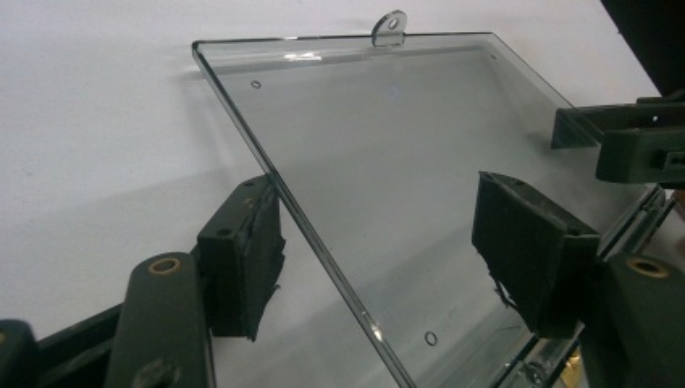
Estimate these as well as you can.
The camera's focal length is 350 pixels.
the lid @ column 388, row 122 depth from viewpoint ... 16 cm
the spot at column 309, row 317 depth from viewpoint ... 11 cm
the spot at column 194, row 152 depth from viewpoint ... 11 cm
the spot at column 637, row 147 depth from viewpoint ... 15 cm
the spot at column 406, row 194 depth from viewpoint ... 15 cm
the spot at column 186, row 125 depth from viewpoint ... 11 cm
